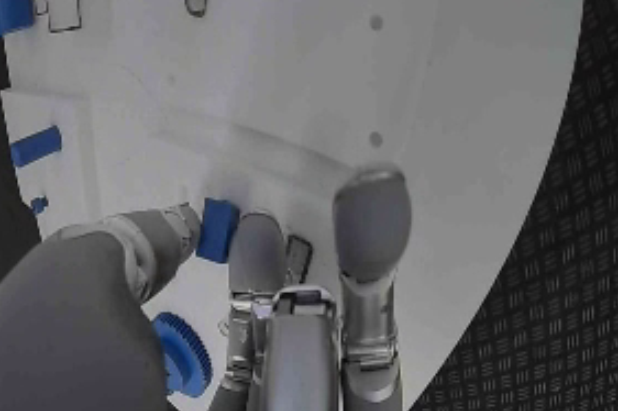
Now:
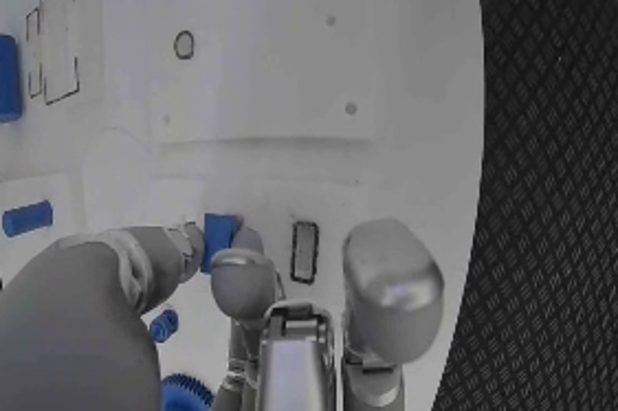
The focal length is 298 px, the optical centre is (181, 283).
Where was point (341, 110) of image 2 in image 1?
[366, 138]
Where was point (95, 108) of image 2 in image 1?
[103, 41]
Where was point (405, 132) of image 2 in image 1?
[436, 189]
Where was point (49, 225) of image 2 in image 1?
[58, 151]
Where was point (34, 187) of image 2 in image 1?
[44, 110]
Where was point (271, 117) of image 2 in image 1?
[286, 117]
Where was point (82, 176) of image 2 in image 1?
[91, 109]
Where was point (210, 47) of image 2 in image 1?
[226, 9]
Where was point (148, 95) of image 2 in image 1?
[157, 43]
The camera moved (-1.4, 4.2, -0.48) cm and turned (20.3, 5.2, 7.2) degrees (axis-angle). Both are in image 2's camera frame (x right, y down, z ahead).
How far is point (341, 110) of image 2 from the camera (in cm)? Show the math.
Match in image 1: (366, 138)
Lens distortion: too large to triangulate
Depth by eye ≈ 10.0 cm
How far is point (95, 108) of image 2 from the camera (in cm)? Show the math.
Match in image 1: (103, 41)
Lens distortion: too large to triangulate
Depth by eye ≈ 17.2 cm
